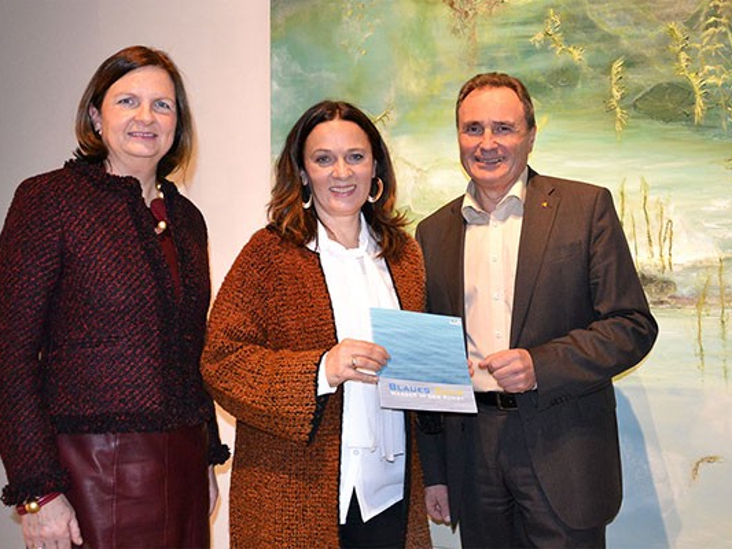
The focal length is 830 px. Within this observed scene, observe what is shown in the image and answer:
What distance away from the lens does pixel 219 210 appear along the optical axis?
351cm

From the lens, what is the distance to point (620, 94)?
290 centimetres

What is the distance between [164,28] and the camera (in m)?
3.60

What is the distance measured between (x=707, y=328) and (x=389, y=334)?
1.43 m

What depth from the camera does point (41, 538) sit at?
180 cm

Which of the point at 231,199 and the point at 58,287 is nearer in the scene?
the point at 58,287

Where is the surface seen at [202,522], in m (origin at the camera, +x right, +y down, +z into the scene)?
(-0.41, 0.62, 2.06)

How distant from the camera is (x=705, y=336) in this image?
2.82m

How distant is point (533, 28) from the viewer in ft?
9.87

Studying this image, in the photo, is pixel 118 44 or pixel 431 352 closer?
pixel 431 352

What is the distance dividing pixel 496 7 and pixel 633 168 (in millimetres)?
782

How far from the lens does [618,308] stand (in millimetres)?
2218

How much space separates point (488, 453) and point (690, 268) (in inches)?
42.6

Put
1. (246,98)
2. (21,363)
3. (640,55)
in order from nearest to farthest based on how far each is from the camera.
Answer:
(21,363), (640,55), (246,98)

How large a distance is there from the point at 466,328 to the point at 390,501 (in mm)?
581

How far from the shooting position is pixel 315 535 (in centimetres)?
191

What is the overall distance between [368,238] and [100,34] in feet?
7.18

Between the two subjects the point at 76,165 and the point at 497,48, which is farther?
the point at 497,48

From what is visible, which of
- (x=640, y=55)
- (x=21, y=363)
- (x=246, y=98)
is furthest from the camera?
(x=246, y=98)

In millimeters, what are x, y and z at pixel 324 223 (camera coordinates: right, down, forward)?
(-108, -135, 2172)

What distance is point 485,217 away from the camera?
8.06 ft

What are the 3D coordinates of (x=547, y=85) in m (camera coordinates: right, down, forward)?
(0.66, -0.68, 2.99)

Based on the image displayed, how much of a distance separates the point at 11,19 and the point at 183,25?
0.99 meters
